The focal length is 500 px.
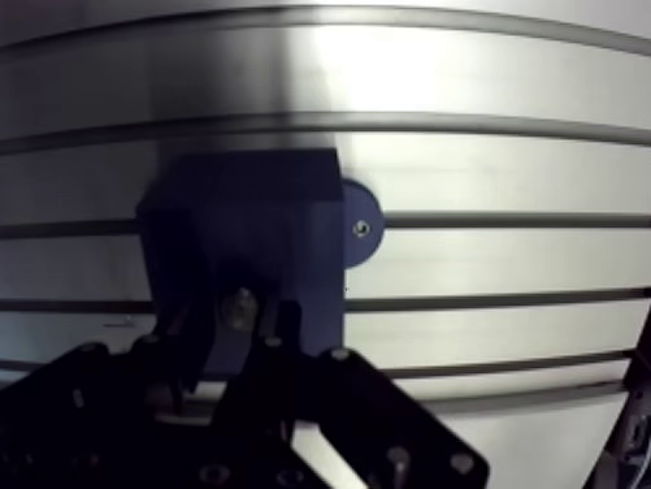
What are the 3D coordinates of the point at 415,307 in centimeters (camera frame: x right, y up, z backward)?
(5.0, -3.5, -27.4)

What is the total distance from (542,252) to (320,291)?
145 millimetres

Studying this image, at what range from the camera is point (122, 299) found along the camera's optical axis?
264 millimetres

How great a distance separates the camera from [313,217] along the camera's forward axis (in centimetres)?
16.9

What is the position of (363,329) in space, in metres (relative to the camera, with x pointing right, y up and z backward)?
(0.021, -0.047, -0.275)

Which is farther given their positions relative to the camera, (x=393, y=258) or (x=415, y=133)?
(x=393, y=258)

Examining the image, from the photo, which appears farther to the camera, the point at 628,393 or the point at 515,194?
the point at 628,393

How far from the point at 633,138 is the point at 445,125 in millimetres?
113

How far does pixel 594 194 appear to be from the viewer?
0.24 metres

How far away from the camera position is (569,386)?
0.30 meters

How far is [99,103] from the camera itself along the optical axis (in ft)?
0.71

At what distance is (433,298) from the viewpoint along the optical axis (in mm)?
276

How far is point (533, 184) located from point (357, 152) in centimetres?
9.2

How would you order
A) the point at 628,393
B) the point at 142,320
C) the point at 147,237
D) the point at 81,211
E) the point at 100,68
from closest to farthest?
the point at 147,237, the point at 100,68, the point at 81,211, the point at 142,320, the point at 628,393

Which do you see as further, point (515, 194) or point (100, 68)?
point (515, 194)

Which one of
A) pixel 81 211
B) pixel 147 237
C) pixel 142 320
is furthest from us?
pixel 142 320

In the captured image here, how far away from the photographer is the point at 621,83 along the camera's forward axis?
21.5 centimetres

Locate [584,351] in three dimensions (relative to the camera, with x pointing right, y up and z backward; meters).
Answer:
(0.169, -0.069, -0.289)

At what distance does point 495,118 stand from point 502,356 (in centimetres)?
14.5

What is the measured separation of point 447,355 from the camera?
28.6 cm

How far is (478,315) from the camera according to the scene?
0.27m

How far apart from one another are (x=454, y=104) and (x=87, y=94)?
175mm

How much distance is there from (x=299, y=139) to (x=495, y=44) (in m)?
0.10
